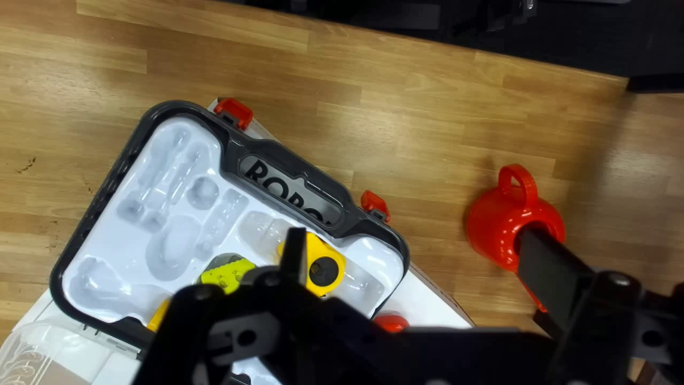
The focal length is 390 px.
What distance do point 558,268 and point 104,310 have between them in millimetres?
379

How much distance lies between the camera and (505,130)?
543 millimetres

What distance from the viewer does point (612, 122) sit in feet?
1.834

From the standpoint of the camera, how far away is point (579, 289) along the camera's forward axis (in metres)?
0.123

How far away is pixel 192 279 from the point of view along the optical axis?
36.1 centimetres

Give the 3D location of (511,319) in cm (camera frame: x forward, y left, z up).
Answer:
(61.5, -26.5, -19.6)

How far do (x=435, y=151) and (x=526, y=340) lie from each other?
0.463 meters

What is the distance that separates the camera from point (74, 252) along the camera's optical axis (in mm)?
341

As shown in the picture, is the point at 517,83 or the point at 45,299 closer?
the point at 45,299

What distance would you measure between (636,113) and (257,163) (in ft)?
1.771

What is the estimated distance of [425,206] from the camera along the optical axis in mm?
554

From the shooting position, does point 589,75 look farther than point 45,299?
Yes

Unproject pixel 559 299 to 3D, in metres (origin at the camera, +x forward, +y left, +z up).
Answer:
(0.132, -0.073, -0.035)

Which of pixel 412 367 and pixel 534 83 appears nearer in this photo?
pixel 412 367

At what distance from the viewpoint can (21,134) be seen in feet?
1.493

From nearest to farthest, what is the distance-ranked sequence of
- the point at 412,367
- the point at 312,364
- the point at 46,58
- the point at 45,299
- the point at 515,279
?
the point at 412,367 → the point at 312,364 → the point at 45,299 → the point at 46,58 → the point at 515,279

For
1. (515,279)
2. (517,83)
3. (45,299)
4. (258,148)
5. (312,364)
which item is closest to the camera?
(312,364)

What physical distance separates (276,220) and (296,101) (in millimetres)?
195

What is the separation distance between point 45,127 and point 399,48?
1.423ft

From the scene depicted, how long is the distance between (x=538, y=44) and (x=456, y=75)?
121mm

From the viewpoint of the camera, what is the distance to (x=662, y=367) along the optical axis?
0.113 meters

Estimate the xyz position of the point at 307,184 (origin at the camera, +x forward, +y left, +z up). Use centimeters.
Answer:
(37.3, 3.3, 0.9)

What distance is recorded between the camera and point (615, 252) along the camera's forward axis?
1.995ft
